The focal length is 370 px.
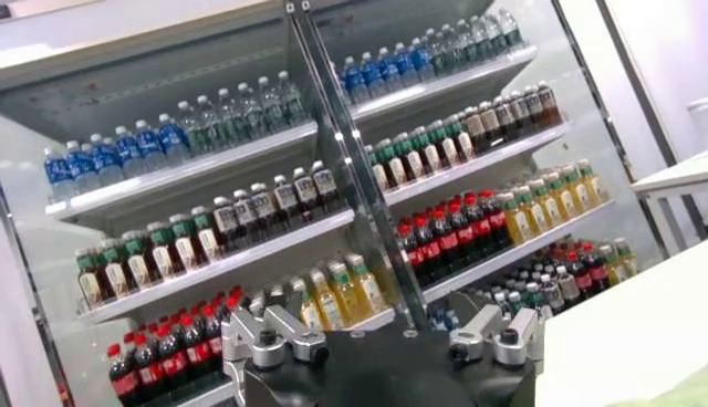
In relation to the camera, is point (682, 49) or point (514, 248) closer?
point (514, 248)

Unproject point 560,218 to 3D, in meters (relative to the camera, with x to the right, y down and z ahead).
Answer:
(0.791, 0.035, 1.393)

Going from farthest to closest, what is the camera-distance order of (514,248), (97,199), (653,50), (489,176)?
(653,50) > (489,176) > (514,248) > (97,199)

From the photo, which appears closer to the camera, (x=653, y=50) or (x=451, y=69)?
(x=451, y=69)

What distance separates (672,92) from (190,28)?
108.49 inches

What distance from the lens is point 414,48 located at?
1.415 metres

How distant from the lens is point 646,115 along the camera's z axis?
2230 millimetres

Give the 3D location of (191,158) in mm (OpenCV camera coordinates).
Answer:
(-542, -169, 1215)

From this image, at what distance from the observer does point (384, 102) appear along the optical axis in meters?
1.342

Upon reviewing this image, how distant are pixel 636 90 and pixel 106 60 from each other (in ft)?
8.978

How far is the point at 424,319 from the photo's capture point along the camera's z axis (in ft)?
3.743

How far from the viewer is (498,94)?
1.747 meters

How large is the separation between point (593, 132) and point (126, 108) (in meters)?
1.738

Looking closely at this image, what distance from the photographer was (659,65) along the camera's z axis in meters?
2.272

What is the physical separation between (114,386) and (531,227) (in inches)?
58.41

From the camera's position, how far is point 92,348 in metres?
1.083

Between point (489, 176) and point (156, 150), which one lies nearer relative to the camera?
point (156, 150)

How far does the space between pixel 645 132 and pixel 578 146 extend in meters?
1.184

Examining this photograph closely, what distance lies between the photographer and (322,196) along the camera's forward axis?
1.279 meters

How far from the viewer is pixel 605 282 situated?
136.6 cm

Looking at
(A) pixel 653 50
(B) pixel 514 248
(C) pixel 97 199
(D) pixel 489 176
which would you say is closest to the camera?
(C) pixel 97 199

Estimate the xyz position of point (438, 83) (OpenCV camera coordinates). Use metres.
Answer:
(0.322, -0.480, 1.390)

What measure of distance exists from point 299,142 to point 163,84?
1.644 ft
